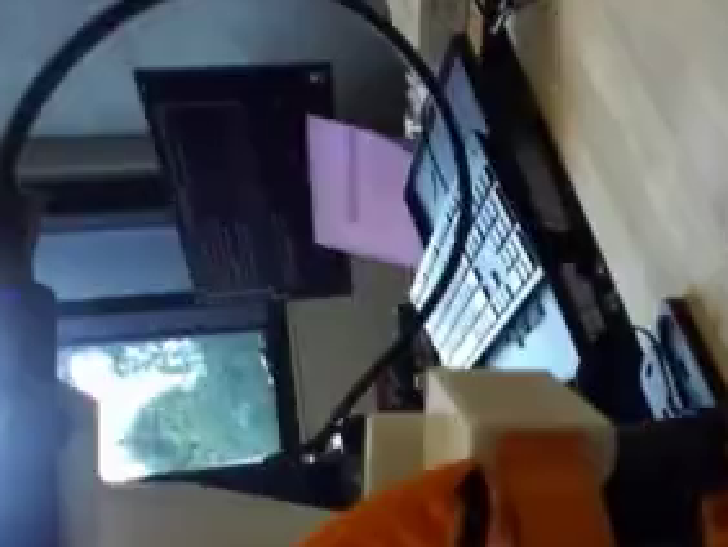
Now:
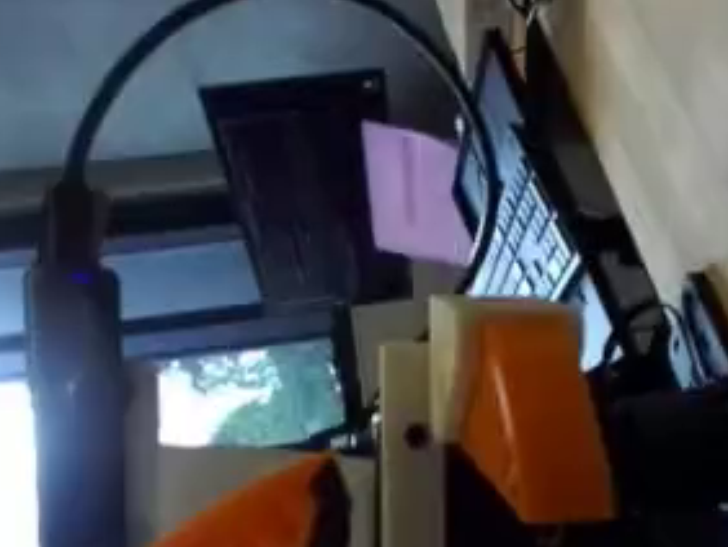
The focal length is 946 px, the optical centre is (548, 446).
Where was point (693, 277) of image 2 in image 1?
[671, 303]
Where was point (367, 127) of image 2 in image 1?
[312, 122]
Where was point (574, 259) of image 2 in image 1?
[536, 271]
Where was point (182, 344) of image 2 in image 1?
[104, 329]
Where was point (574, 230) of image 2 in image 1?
[536, 242]
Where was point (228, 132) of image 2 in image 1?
[165, 119]
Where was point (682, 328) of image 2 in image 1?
[657, 354]
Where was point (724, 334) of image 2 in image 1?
[704, 363]
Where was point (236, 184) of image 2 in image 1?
[171, 172]
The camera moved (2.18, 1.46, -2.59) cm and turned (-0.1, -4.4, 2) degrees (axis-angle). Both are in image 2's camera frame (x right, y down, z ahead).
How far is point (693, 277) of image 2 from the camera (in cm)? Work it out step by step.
Match in image 1: (671, 303)
Lens distortion: small
Without the rotation = (671, 303) rotated by (0.1, 4.4, -2) degrees = (741, 294)
Disparity in x = 741 - 693 = 48 px
Pixels from centre = 741 - 548 = 193 px
Depth = (focal length * move right - pixels from centre * move ahead) / disparity = (946 * 2.18 - 193 * (-2.59)) / 48 = (2062.28 - (-499.87)) / 48 = 2562.15 / 48 = 53.4 cm
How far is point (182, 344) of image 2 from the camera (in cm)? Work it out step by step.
Match in image 1: (104, 329)
Lens distortion: small
Without the rotation = (104, 329) rotated by (0.1, 4.4, -2) degrees = (186, 345)
Disparity in x = 186 - 182 = 4 px, too small to triangulate
Depth by eye: about 361.5 cm
